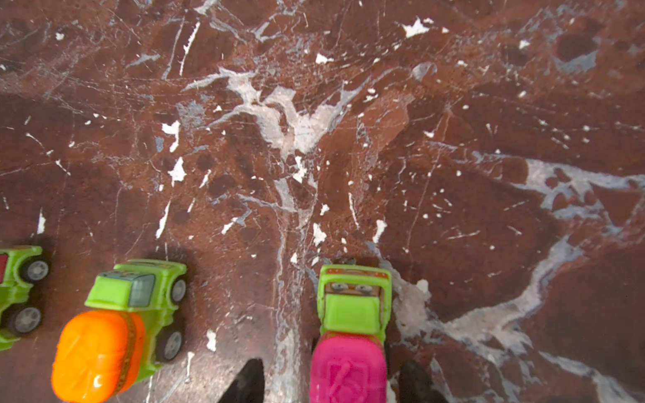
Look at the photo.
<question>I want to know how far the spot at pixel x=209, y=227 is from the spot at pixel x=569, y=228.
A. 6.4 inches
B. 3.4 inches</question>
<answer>A</answer>
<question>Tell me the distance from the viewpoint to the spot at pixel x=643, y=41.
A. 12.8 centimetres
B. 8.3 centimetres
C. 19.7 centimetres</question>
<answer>A</answer>
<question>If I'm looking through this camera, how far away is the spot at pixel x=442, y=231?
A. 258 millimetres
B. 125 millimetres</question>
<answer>B</answer>
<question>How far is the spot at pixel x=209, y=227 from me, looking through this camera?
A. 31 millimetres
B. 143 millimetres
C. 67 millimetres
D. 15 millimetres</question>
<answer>B</answer>
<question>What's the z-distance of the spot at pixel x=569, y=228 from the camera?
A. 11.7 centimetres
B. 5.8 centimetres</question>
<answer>A</answer>
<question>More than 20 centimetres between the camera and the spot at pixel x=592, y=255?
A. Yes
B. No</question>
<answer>B</answer>
